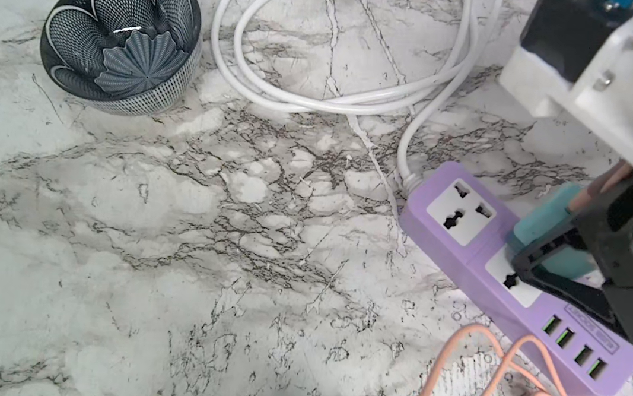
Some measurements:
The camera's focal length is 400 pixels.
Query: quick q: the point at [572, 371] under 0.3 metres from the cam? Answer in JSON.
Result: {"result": true}
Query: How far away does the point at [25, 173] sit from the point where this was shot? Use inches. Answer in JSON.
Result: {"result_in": 12.1}
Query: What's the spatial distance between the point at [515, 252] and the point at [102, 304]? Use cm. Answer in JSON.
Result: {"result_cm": 27.2}
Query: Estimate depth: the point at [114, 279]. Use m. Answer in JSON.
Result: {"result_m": 0.274}
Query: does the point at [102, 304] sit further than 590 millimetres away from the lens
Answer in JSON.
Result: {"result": false}
